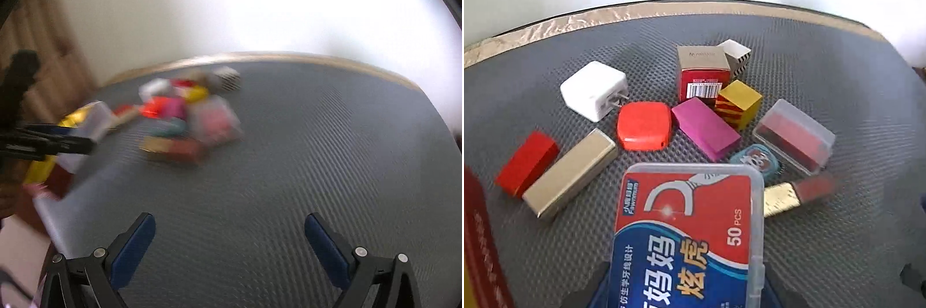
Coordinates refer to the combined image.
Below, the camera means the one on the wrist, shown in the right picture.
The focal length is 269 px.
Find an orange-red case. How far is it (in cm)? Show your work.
Pixel: (645, 127)
Edges: (616, 126), (672, 126)
Apparent span = 672 − 616 = 56 px
Physical span ≈ 4.4 cm
Depth = focal length × physical span ÷ apparent span = 269 × 4.4 ÷ 56 = 21.1 cm
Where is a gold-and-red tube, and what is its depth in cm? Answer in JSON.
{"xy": [798, 194], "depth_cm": 19.0}
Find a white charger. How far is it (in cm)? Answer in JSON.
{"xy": [595, 96], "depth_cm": 20.0}
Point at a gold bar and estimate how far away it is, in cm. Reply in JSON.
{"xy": [571, 174], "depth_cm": 17.9}
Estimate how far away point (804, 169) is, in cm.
21.1
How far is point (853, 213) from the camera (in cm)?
20.1
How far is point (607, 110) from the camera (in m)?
0.216
